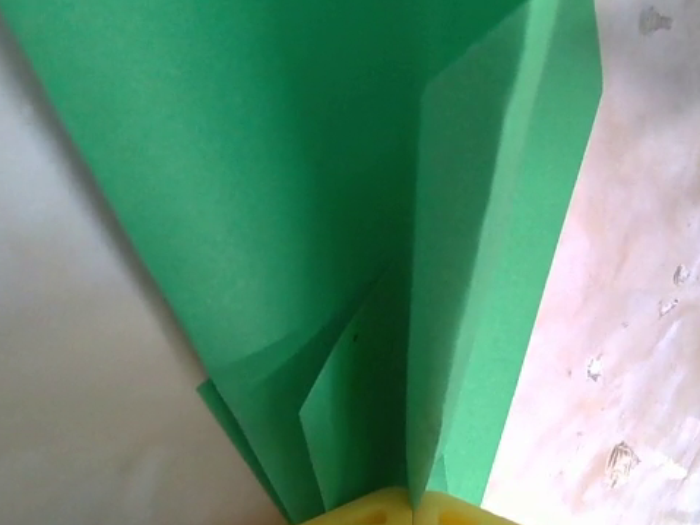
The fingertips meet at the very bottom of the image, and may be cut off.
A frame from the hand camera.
How far would my fingertips travel in a straight line to get to the paper located at x=317, y=173?
Answer: approx. 2.2 in
